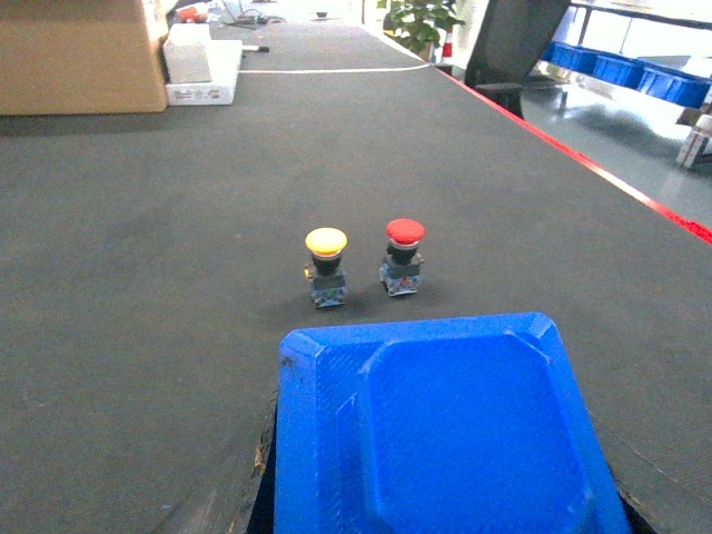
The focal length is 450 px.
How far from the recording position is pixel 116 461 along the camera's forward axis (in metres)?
0.328

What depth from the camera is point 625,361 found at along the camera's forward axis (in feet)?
1.391

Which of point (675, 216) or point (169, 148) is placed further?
point (169, 148)

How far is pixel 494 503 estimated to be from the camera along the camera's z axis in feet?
0.198

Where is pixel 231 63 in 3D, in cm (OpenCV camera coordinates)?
(-34.7, -55.9, 116.4)

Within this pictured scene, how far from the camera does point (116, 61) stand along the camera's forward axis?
2.910 ft

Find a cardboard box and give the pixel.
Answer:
[72, 56]

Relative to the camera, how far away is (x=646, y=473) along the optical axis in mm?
70

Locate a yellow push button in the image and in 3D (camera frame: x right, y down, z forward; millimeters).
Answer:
[326,265], at (-38, -13, 438)

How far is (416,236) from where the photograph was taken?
1.459ft

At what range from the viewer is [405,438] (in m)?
0.063

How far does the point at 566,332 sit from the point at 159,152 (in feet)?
2.362

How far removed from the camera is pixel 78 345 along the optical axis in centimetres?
41.9

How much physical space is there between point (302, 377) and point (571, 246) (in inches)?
23.52

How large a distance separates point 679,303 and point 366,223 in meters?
0.384

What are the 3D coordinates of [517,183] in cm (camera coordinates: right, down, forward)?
(25.6, -16.1, 75.4)

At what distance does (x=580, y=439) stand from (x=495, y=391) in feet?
0.045

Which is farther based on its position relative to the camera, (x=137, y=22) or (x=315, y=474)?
(x=137, y=22)

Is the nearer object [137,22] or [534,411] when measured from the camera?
[534,411]
